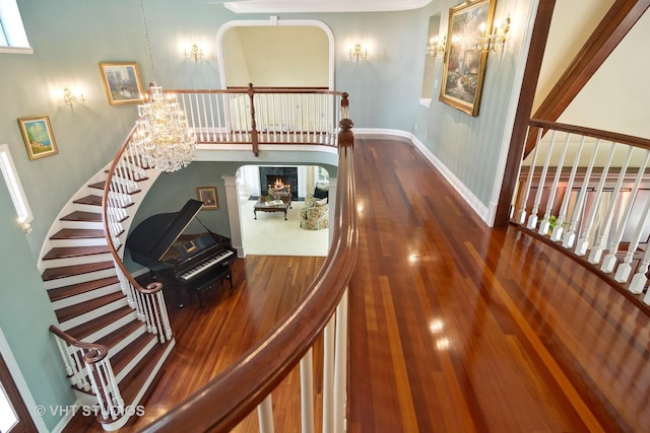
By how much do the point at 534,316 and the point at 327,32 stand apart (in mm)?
6862

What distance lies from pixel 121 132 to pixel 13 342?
193 inches

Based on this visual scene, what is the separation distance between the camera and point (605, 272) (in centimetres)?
230

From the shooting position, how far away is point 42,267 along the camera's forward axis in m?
5.43

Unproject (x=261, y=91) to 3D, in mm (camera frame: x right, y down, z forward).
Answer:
(-1149, -2261, 6141)

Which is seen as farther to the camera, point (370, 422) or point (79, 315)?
point (79, 315)

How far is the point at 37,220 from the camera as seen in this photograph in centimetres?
547

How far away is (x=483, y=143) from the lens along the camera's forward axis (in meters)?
3.42

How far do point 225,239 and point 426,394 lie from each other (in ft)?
20.0

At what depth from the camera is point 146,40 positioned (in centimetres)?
702

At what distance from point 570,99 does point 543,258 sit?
71.5 inches

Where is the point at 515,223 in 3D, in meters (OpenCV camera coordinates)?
(1.78, 0.07, 3.18)

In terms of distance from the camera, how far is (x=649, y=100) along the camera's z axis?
150 inches

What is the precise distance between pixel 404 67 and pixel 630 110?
402 centimetres

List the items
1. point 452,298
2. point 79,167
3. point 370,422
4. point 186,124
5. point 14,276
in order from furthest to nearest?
point 79,167, point 186,124, point 14,276, point 452,298, point 370,422

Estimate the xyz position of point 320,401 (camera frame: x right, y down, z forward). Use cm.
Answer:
(-5, 195, 357)

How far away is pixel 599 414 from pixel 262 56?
10425mm

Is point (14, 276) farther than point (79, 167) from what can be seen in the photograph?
No

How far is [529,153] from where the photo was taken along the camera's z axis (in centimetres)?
380

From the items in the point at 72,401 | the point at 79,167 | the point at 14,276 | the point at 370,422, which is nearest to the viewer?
the point at 370,422

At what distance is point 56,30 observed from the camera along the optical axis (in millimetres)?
5797

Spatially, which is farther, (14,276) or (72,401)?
(72,401)

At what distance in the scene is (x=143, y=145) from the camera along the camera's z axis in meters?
5.01
